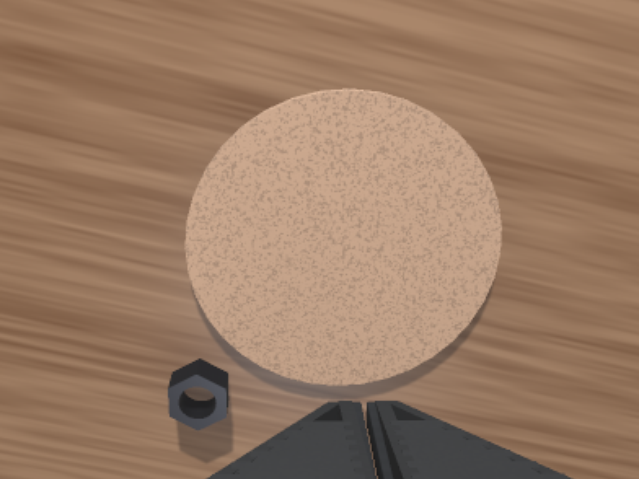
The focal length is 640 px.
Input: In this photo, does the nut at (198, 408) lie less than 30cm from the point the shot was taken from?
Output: yes
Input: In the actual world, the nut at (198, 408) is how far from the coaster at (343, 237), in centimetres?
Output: 7.9cm
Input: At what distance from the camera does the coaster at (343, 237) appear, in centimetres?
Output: 20.2cm
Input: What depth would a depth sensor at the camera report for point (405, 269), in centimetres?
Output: 20.7cm
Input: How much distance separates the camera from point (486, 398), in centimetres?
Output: 23.1cm
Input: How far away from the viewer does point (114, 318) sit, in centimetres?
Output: 21.1cm
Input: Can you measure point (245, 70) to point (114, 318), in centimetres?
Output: 9.2cm
